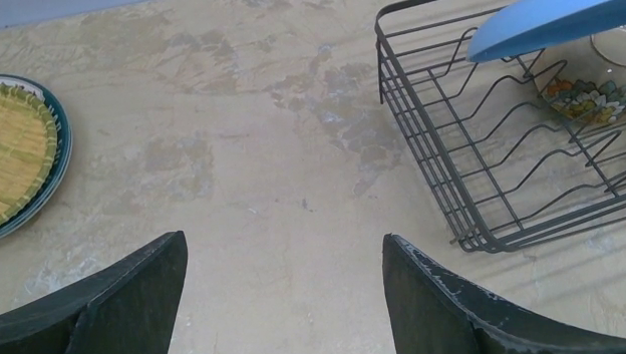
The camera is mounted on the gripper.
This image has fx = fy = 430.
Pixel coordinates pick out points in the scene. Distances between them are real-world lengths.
Distance (the point at (489, 234), the point at (269, 260)):
20 cm
nearer to lens (the point at (489, 234) / the point at (349, 120)):
the point at (489, 234)
the point at (419, 231) distance from lens:
44 cm
depth to the point at (343, 107):
50 cm
